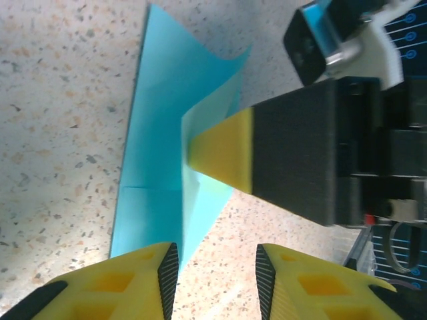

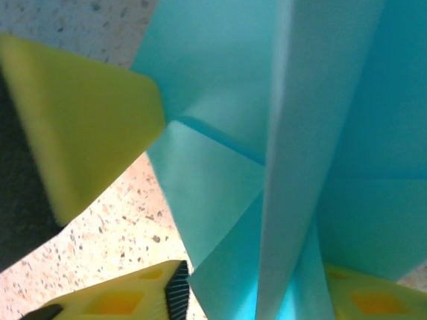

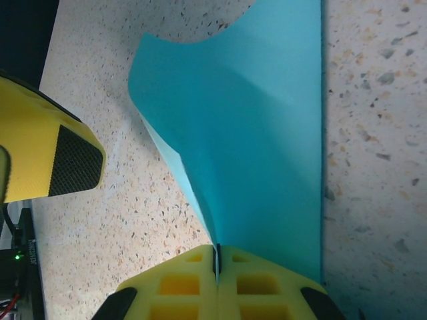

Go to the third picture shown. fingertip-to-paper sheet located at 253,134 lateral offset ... Right: 0.5 inches
